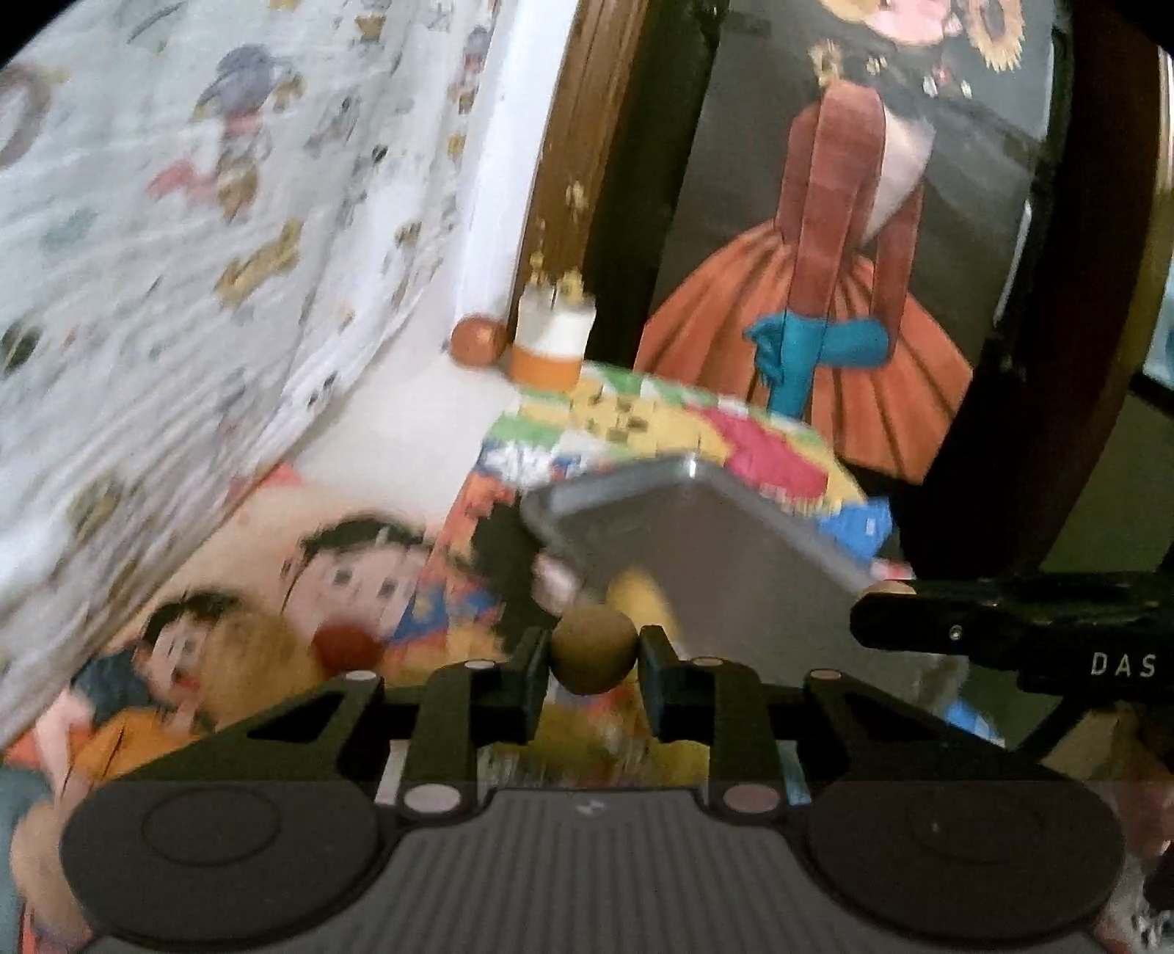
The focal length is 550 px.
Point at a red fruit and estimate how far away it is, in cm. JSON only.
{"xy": [345, 646], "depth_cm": 21.3}
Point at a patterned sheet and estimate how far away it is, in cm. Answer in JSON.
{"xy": [184, 257], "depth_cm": 16.0}
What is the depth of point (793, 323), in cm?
80.4
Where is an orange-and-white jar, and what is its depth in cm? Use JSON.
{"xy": [551, 338], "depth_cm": 54.7}
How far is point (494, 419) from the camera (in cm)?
49.9
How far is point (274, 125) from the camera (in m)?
0.175
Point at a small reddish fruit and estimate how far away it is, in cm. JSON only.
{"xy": [478, 342], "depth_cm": 58.1}
